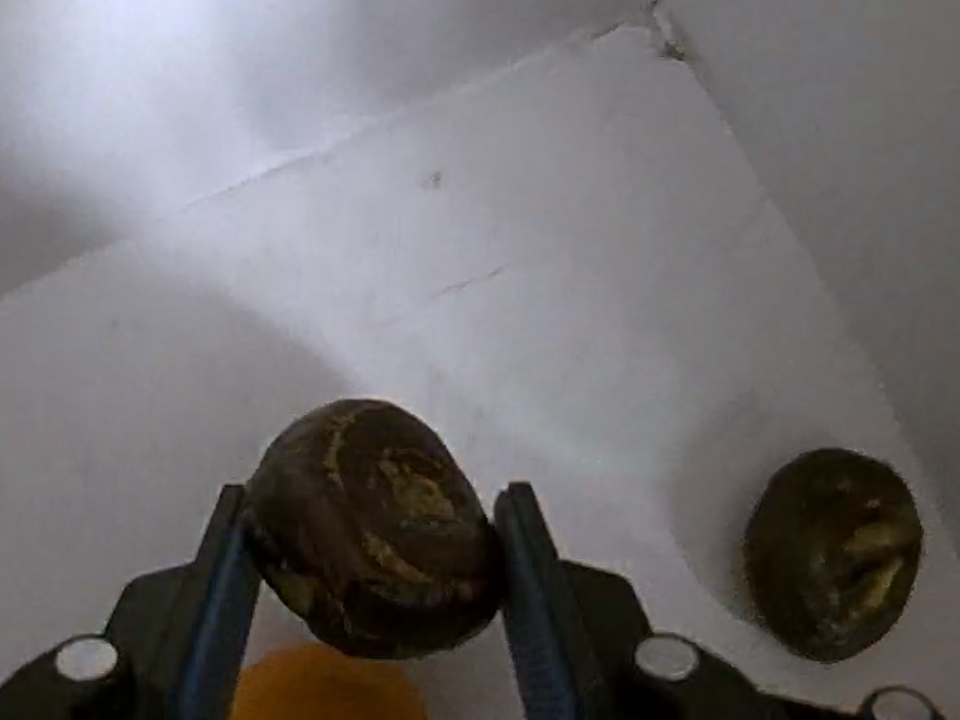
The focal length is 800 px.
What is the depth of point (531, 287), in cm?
16.7
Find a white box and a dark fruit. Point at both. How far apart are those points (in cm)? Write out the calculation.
White box: at (70, 187), depth ≈ 15.2 cm
Dark fruit: at (371, 540), depth ≈ 9.7 cm
Offset across the image ≈ 8.2 cm
Depth offset = 15.2 - 9.7 = 5.5 cm
Straight-line distance = √(offset across the image² + depth offset²) = √(8.2² + 5.5²) = 9.9 cm
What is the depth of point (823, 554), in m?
0.131
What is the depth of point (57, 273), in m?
0.170
